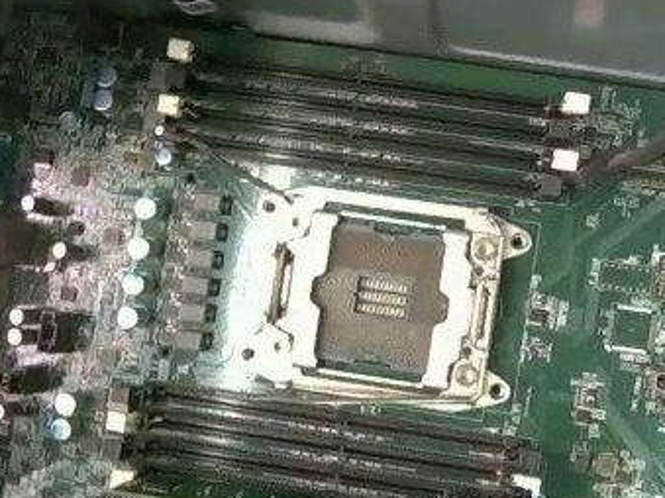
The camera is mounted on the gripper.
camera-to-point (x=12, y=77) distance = 316 millimetres
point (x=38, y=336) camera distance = 313 millimetres
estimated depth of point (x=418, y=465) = 282 millimetres
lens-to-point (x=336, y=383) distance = 292 millimetres
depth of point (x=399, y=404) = 287 millimetres
